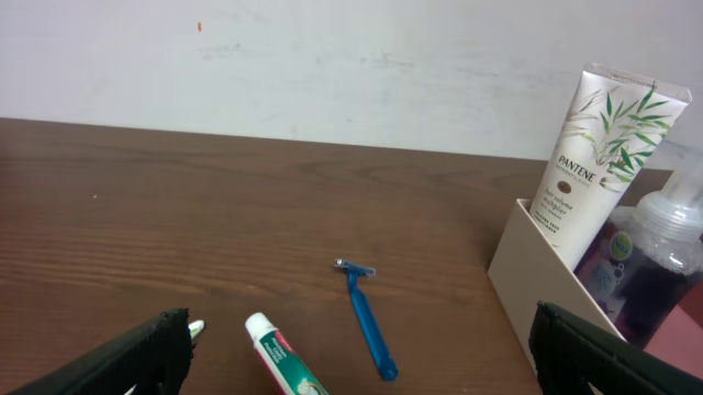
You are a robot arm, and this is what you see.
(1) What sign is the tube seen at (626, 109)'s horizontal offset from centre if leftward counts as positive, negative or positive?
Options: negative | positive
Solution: negative
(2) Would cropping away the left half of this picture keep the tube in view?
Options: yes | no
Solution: yes
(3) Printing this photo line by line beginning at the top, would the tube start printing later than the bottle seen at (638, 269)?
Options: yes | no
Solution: no
